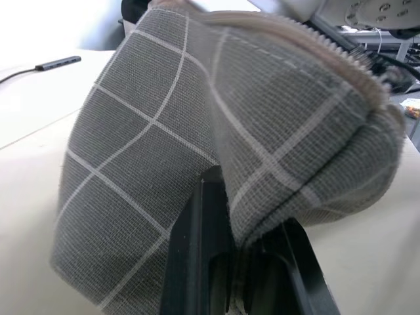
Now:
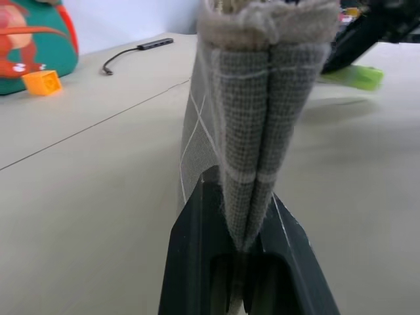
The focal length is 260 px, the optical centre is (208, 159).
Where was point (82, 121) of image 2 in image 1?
out of view
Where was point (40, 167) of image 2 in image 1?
out of view
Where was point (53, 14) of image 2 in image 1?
out of view
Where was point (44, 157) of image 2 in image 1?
out of view
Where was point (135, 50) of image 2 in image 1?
[32, 72]
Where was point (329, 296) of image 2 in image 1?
on the gripper
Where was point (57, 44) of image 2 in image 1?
out of view
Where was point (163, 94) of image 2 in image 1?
[51, 126]
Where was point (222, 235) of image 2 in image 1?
on the gripper
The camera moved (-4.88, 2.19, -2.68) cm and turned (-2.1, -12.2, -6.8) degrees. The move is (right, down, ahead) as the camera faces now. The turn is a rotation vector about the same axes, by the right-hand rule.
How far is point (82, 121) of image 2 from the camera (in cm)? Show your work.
Match in image 1: out of view, so can't triangulate
Depth by eye ≈ 30.6 cm
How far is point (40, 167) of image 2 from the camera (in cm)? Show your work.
Match in image 1: out of view, so can't triangulate
Depth by eye ≈ 23.1 cm
